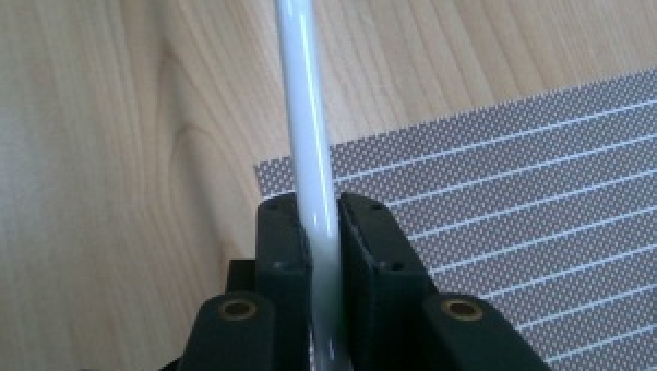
the depth at the stick at (304, 164)?
a: 18.6 cm
b: 9.2 cm
Answer:
b: 9.2 cm
Say the depth of point (413, 313).
a: 7.5 cm
b: 45.1 cm
c: 13.7 cm
d: 24.8 cm
Answer:
a: 7.5 cm
How far is the stick at (304, 164) located from point (114, 123)?
a: 9.4 cm
b: 2.4 cm
c: 4.8 cm
Answer:
a: 9.4 cm
I'm trying to figure out how much farther back point (391, 1) is than point (40, 142). Any idea?
a: 3.8 cm
b: 8.0 cm
c: 5.5 cm
Answer:
a: 3.8 cm
